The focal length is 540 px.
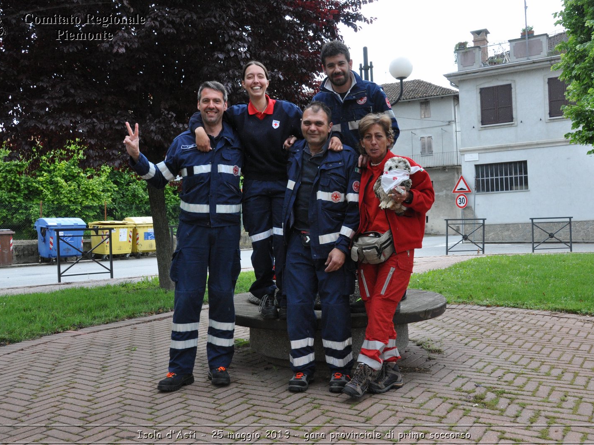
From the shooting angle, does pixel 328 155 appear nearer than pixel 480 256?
Yes

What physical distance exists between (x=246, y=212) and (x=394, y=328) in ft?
5.17

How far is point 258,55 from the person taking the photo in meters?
7.94

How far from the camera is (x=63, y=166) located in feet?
85.6

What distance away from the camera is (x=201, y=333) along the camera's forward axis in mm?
6474

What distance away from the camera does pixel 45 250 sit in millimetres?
22215

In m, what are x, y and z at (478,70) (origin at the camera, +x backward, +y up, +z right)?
(-29.02, 8.27, 9.84)

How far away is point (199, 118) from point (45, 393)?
2.58 metres

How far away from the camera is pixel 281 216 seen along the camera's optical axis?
4604 mm

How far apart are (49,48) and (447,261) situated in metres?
12.1

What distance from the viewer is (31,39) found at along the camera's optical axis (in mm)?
7507

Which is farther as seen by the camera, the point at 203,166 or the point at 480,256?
the point at 480,256

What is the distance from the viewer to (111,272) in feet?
46.9

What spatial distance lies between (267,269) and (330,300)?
85 cm

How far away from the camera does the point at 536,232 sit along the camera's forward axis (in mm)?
25649

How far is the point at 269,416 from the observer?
360 cm

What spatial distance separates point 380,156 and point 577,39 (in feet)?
44.9

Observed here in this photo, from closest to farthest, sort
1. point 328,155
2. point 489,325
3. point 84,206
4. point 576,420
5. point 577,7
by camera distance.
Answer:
point 576,420, point 328,155, point 489,325, point 577,7, point 84,206

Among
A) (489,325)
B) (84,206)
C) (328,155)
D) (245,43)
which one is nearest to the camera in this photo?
(328,155)

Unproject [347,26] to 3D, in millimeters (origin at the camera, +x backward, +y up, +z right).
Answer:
(-8996, 3284, 850)

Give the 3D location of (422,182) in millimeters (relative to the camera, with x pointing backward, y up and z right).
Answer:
(-4150, 308, 973)

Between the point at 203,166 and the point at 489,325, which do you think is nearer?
the point at 203,166

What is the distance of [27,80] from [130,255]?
20049mm
